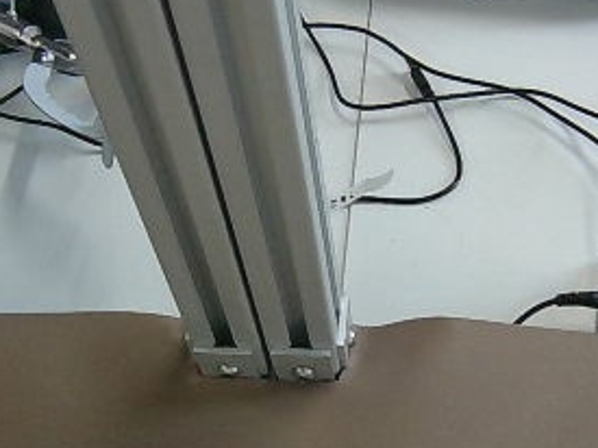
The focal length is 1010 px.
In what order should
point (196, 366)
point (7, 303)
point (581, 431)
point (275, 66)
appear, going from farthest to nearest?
point (7, 303) → point (196, 366) → point (581, 431) → point (275, 66)

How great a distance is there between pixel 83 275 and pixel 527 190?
0.906 ft

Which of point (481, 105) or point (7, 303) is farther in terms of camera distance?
point (481, 105)

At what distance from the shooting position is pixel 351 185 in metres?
0.640

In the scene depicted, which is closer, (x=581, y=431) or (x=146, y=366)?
(x=581, y=431)

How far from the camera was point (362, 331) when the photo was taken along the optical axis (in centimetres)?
44.8

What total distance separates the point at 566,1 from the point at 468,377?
1.245 ft

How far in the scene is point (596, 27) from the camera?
694 mm

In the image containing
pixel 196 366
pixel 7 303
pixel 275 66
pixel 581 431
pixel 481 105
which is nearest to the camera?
pixel 275 66

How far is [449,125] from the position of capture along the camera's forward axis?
0.658 m

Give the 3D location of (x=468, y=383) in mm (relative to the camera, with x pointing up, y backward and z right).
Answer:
(-69, -427, 73)

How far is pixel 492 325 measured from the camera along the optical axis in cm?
44.1

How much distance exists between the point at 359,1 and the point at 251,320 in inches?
15.42

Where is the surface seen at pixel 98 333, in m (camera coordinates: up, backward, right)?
(-0.051, -0.465, -0.091)

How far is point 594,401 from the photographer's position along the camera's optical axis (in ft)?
1.362

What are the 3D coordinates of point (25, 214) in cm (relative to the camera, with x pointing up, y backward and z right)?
(0.5, -65.4, -17.3)

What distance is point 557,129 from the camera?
0.644 meters

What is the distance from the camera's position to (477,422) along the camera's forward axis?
1.363ft

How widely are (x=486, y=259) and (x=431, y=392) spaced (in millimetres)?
182

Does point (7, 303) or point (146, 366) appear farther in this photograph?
point (7, 303)

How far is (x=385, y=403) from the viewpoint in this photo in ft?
1.399

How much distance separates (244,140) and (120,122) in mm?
38

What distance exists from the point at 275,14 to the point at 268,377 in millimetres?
202
